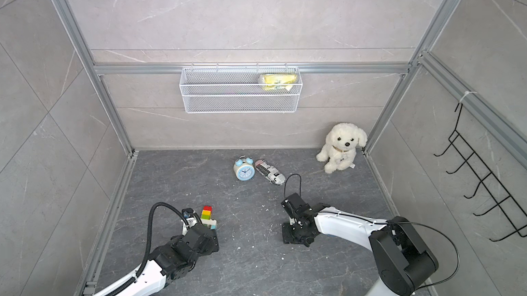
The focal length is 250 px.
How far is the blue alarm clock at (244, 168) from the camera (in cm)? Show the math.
Opposite edges: (244, 154), (244, 181)
Real size: about 11.7 cm
Size in the image = 181 - 154 = 27 px
Depth = focal length * real size / size in the image = 250 * 11.7 / 27 = 108.3 cm
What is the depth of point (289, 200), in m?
0.768
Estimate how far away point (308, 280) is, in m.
0.842
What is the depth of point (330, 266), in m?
0.872
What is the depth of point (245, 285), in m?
0.832
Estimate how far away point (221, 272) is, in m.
0.858
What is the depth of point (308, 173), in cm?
114.3
